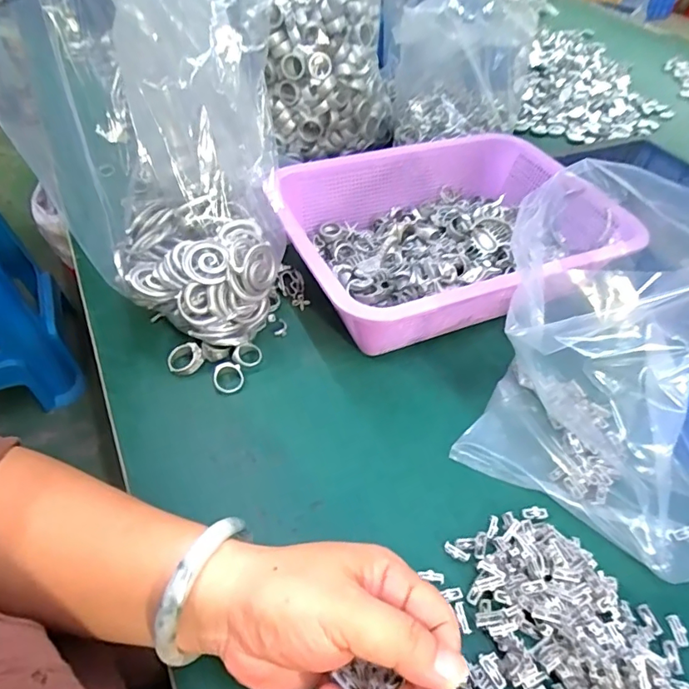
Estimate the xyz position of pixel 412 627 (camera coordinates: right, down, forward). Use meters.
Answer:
(0.028, 0.116, 0.206)

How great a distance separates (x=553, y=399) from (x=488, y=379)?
52 mm

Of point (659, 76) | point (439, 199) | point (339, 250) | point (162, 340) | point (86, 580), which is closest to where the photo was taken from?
point (86, 580)

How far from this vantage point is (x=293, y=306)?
470 millimetres

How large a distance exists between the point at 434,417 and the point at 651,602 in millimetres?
176

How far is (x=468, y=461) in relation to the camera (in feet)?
1.199

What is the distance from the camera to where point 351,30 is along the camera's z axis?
54.1cm

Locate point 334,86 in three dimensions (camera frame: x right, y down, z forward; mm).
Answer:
(-10, -281, 548)

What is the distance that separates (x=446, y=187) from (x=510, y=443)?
311 mm

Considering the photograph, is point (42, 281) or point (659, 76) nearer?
point (659, 76)

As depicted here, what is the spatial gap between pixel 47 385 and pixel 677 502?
1224 millimetres

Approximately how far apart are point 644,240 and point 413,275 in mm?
196

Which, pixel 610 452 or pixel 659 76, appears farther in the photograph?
pixel 659 76

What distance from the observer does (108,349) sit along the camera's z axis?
418 mm

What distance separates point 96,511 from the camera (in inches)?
10.10

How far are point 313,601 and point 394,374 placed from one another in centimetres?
24.0

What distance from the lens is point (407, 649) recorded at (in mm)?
201

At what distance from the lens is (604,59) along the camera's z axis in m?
0.918

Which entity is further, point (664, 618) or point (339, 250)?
point (339, 250)

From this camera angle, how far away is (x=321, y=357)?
429mm

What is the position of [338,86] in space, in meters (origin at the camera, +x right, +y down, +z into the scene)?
(-0.007, -0.282, 0.550)

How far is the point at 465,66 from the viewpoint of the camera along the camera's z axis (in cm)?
60.7

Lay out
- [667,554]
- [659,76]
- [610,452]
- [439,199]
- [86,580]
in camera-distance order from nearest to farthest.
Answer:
1. [86,580]
2. [667,554]
3. [610,452]
4. [439,199]
5. [659,76]
